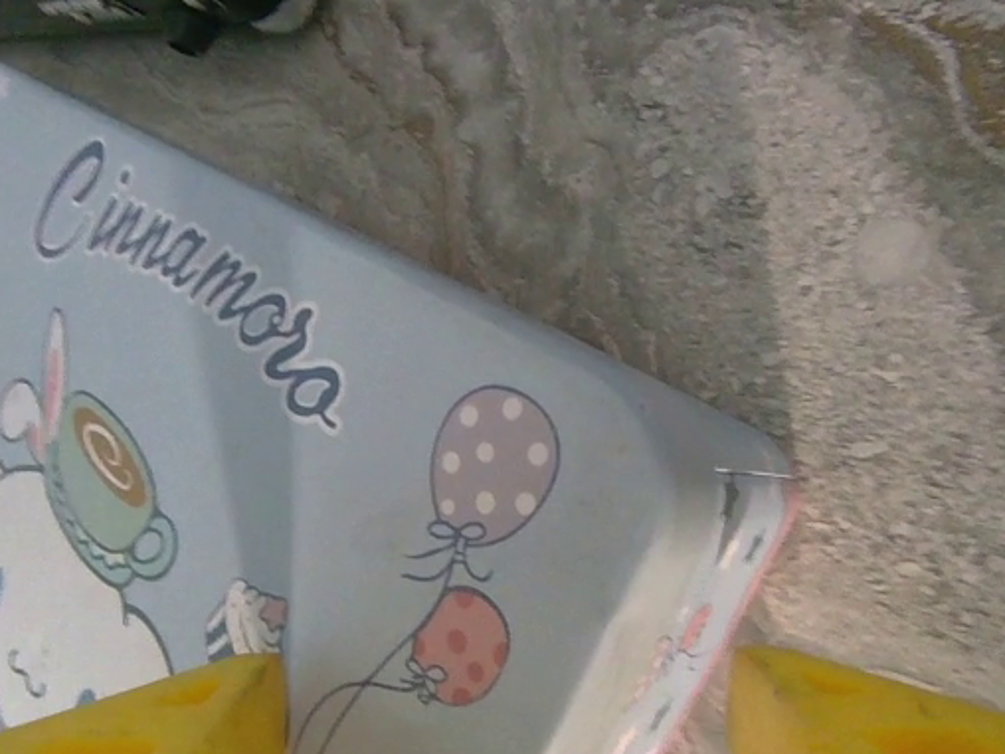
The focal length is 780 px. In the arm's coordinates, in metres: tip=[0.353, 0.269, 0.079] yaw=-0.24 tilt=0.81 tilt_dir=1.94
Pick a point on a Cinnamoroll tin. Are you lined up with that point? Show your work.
Cinnamoroll tin: pixel (266, 416)
Spot straight below the gripper: (514, 688)
Error right in the picture ≈ -0.031 m
Error up in the picture ≈ 0.034 m
Picture right, in the arm's axes = (cos(yaw), sin(yaw)) = (cos(-0.24), sin(-0.24)) = (0.971, -0.238)
Picture up, in the arm's axes = (-sin(yaw), cos(yaw)) = (0.238, 0.971)
Move = error right * picture right + error up * picture up = -0.031 * (0.971, -0.238) + 0.034 * (0.238, 0.971) = (-0.022, 0.040) m
Goal = tip + move = (0.353, 0.269) + (-0.022, 0.040) = (0.331, 0.309) m
Distance to move = sqrt((-0.022)^2 + 0.040^2) = 0.046 m
Lined up (within 0.02 m)? 0.046 >= 0.02, so no
